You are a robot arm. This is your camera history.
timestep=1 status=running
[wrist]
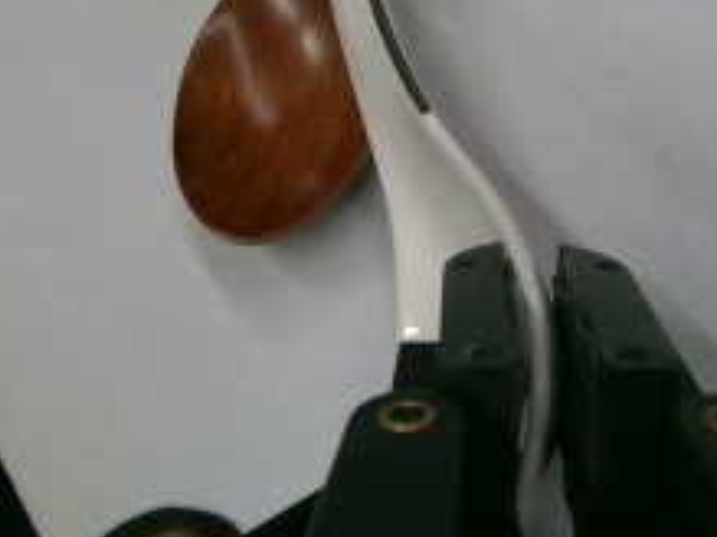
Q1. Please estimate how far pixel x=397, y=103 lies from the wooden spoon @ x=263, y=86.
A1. approximately 31 millimetres

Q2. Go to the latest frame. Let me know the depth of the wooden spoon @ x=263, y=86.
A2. approximately 134 millimetres

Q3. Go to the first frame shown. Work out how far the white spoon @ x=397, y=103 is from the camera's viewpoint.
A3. approximately 115 millimetres

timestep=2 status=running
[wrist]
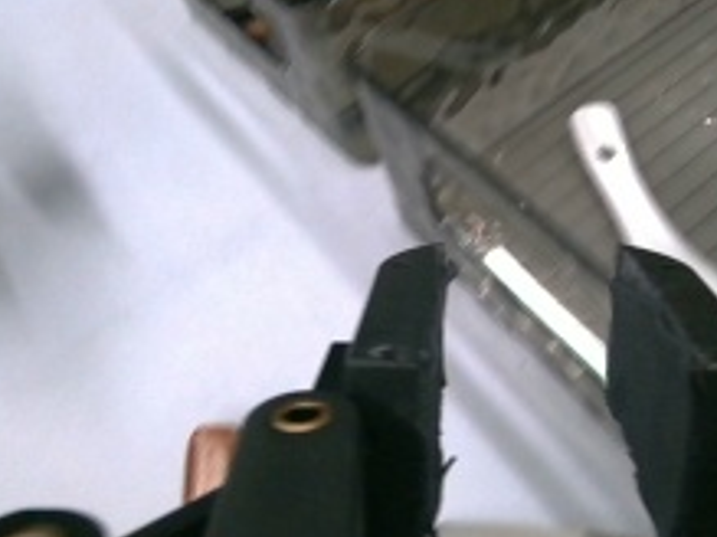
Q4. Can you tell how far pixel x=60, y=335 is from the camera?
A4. approximately 271 millimetres

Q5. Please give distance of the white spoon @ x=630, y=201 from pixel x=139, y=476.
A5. approximately 183 millimetres

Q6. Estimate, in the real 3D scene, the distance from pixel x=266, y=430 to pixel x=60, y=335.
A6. approximately 226 millimetres

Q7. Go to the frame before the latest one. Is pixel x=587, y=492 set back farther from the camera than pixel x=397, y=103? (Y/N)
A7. N

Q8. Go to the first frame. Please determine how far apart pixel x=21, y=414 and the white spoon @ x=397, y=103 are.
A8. approximately 92 millimetres

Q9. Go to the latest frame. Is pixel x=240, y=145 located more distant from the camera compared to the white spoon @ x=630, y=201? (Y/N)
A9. Y

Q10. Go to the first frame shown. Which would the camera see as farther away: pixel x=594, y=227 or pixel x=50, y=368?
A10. pixel x=50, y=368

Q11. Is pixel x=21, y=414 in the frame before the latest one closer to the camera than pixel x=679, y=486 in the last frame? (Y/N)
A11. N

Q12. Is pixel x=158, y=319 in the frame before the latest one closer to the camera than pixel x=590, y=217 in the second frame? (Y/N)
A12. Y

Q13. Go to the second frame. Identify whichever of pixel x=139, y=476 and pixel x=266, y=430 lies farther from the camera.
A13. pixel x=139, y=476

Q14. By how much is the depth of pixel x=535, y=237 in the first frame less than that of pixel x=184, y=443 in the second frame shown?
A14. 110 millimetres

